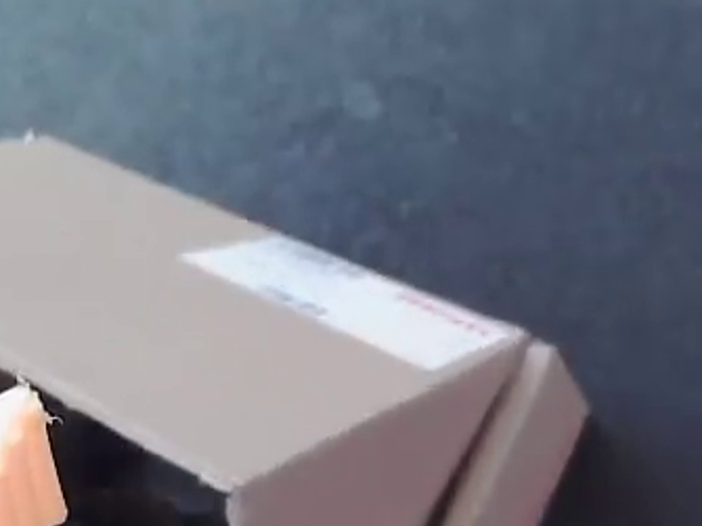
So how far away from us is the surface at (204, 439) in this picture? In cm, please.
19.6

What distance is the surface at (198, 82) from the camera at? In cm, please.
44.1

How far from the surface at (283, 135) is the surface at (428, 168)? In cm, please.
5.8

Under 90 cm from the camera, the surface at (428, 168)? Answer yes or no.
yes

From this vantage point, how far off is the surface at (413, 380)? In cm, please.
24.4

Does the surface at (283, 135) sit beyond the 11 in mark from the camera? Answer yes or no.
yes

